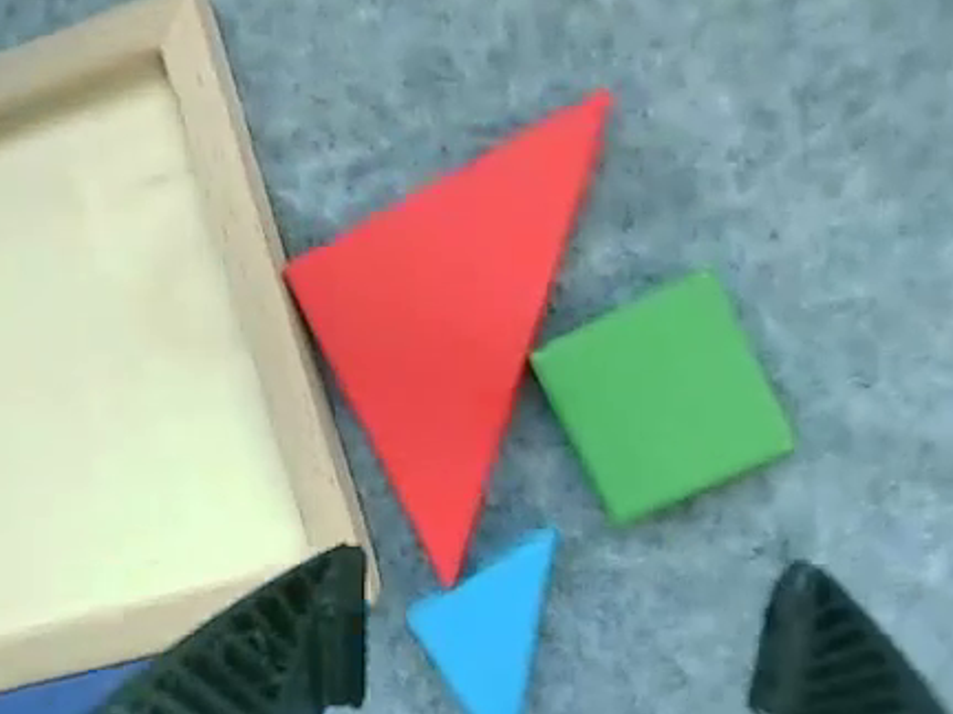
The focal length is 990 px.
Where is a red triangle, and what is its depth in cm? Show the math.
Pixel: (451, 322)
Opposite edges: (292, 260), (533, 341)
Size in pixels = √((533 - 292)² + (341 - 260)²) = 254 px
Real size ≈ 4.8 cm
Distance from the camera = focal length × real size / size in pixels = 990 × 4.8 / 254 = 18.7 cm
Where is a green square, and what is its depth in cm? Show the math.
Pixel: (662, 397)
Opposite edges: (571, 446), (753, 355)
Size in pixels = √((753 - 571)² + (446 - 355)²) = 203 px
Real size ≈ 3.5 cm
Distance from the camera = focal length × real size / size in pixels = 990 × 3.5 / 203 = 17.1 cm
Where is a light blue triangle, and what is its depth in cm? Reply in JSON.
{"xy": [493, 631], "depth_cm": 18.8}
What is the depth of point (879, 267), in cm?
17.5
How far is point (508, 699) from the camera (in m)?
0.189
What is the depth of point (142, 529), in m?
0.209
